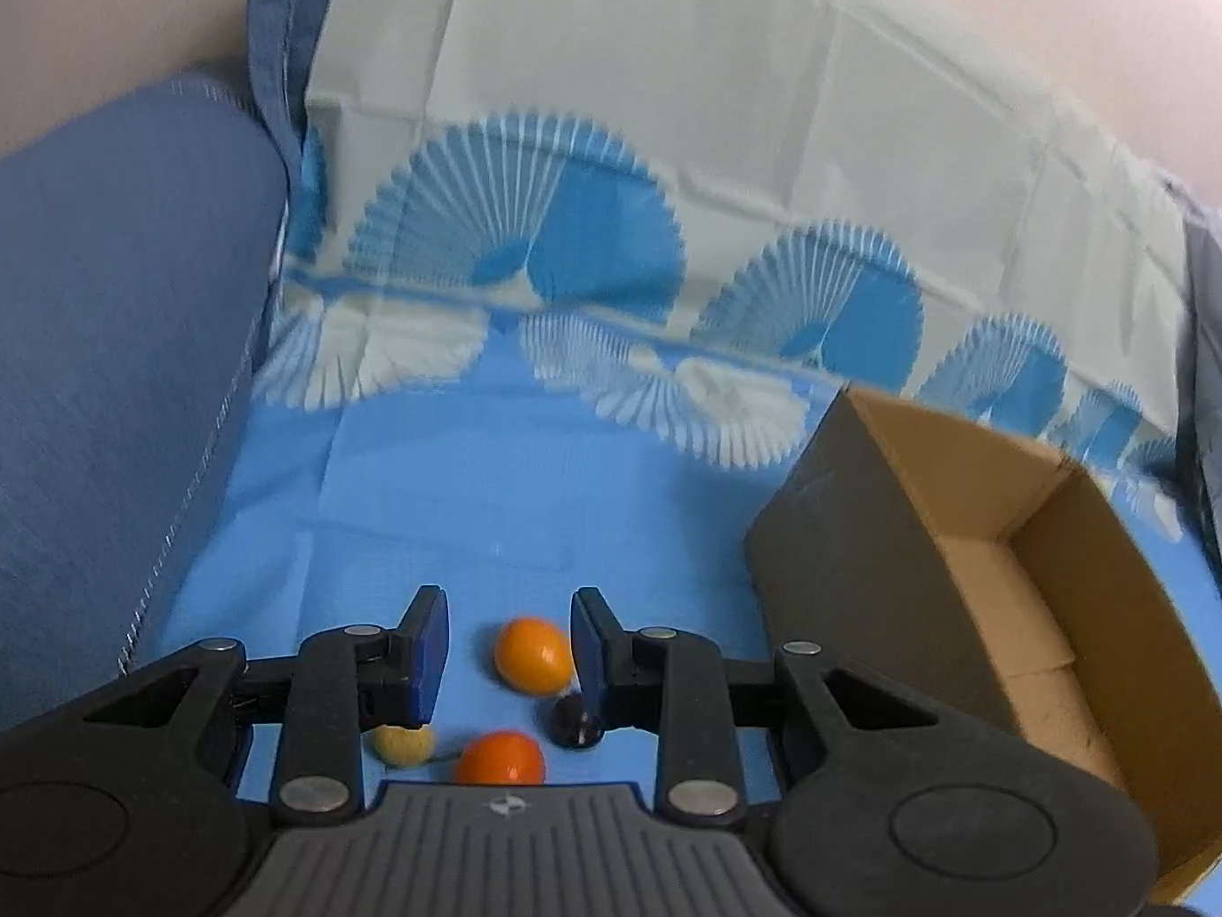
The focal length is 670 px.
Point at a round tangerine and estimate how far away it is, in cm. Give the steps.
Position in the image: (533, 648)
Endpoints: (528, 694), (540, 618)
Apparent span = √((540 − 528)² + (694 − 618)²) = 77 px
True span ≈ 3.7 cm
Distance from the camera = focal length × true span ÷ apparent span = 670 × 3.7 ÷ 77 = 32.2 cm
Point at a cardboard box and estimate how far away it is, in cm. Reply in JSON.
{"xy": [874, 540], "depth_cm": 29.8}
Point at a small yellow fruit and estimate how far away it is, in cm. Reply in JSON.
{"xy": [399, 744], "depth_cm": 25.0}
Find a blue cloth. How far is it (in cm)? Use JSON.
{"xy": [34, 356], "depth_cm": 18.3}
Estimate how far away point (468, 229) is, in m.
0.495
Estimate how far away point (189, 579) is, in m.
0.307
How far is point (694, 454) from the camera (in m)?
0.473
